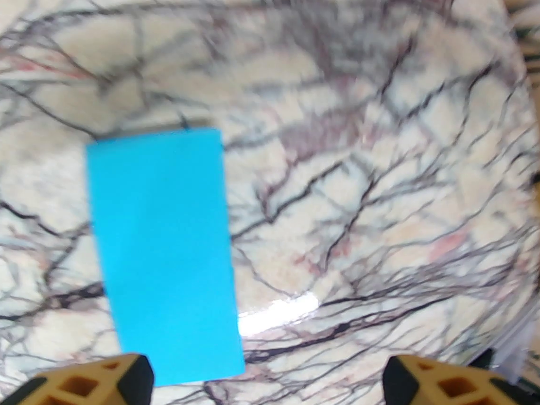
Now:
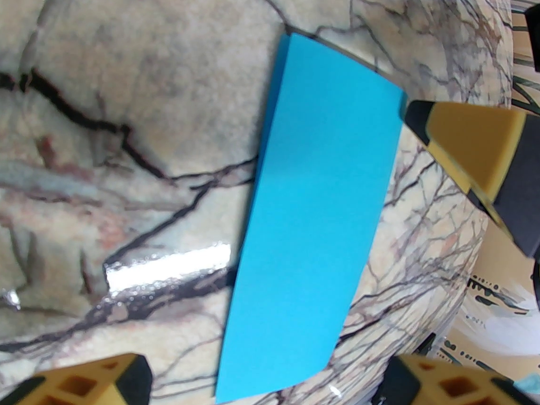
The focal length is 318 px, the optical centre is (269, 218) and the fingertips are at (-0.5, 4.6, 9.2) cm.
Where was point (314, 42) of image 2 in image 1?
[111, 142]
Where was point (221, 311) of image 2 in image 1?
[111, 309]
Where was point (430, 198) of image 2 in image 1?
[351, 204]
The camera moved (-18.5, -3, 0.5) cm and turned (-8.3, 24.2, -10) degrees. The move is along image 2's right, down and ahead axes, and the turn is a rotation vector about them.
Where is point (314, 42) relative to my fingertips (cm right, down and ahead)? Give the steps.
In image 1: (111, 142)
Lens distortion: too large to triangulate
Estimated depth ≈ 11.8 cm
Right of the camera ≈ 1.9 cm
Down from the camera ≈ -7.5 cm
Offset = (right, down, depth) - fingertips = (1.9, -7.5, 11.8) - (-0.5, 4.6, 9.2) = (2.4, -12.1, 2.6) cm
Between the fingers? no
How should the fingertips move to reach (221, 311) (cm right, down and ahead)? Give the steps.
In image 1: (111, 309)
Lens distortion: too large to triangulate
Estimated depth ≈ 14.4 cm
Right of the camera ≈ -2.3 cm
Down from the camera ≈ 4.4 cm
Offset = (right, down, depth) - fingertips = (-2.3, 4.4, 14.4) - (-0.5, 4.6, 9.2) = (-1.8, -0.2, 5.2) cm
Between the fingers? no
